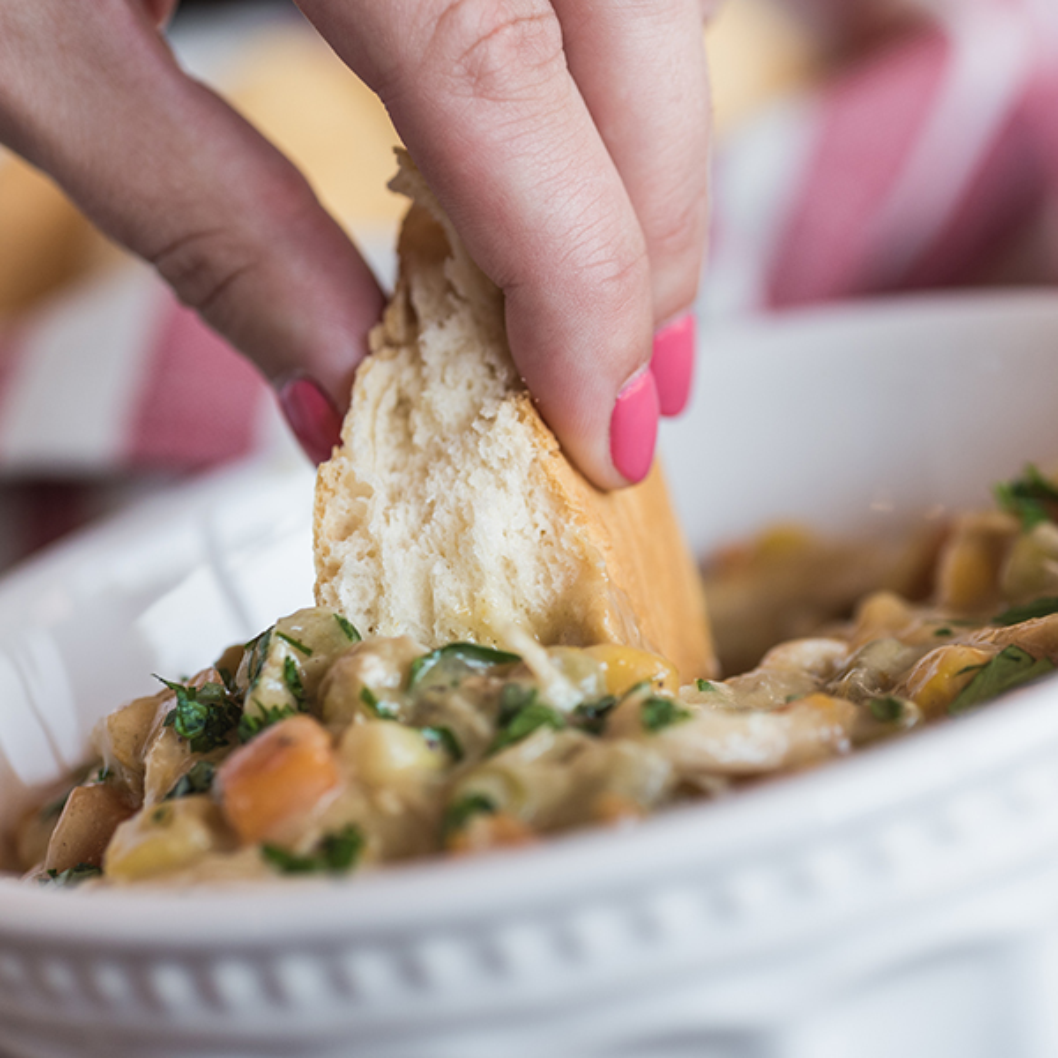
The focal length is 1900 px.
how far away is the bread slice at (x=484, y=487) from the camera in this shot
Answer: It's about 21.2 centimetres away.
